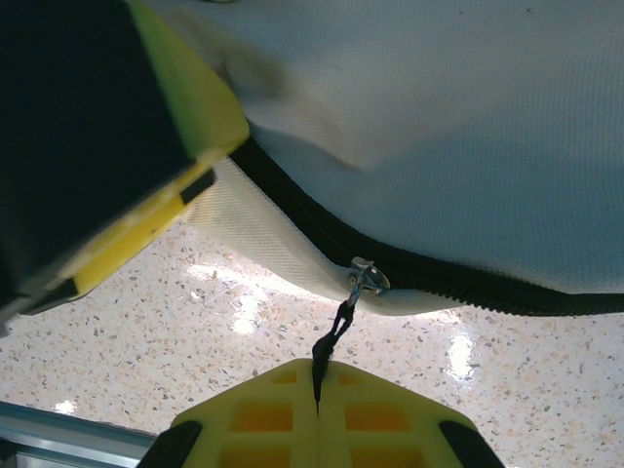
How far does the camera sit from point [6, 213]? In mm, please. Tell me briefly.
About 60 mm.
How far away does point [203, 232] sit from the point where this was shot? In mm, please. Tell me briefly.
Roughly 199 mm.
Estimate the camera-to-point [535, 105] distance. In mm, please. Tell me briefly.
152 mm or so.
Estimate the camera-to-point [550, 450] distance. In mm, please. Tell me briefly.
Point [550, 450] sits about 218 mm away.
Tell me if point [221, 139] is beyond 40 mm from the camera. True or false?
True.
